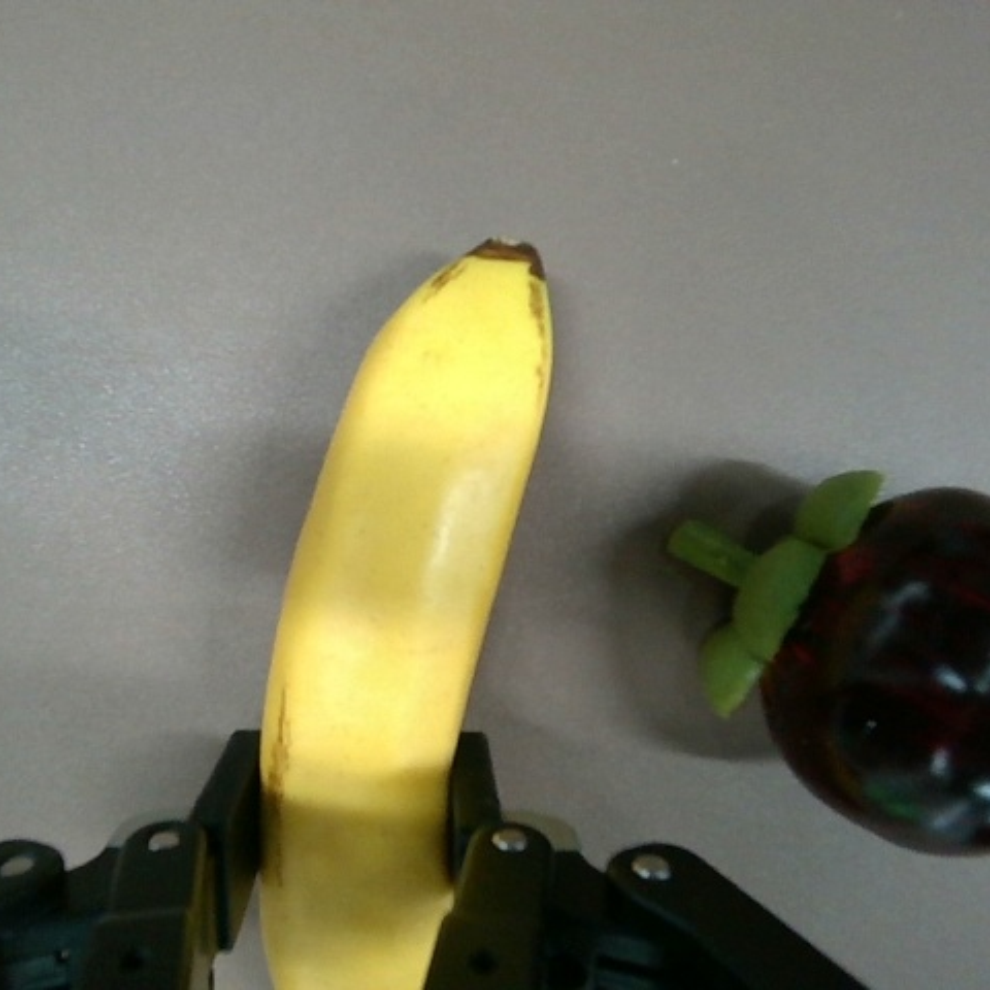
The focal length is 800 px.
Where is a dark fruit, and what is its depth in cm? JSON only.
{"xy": [910, 679], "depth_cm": 12.5}
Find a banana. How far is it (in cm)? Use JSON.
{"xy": [407, 531], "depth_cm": 13.5}
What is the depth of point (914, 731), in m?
0.126
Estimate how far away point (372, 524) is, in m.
0.136
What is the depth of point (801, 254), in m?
0.170
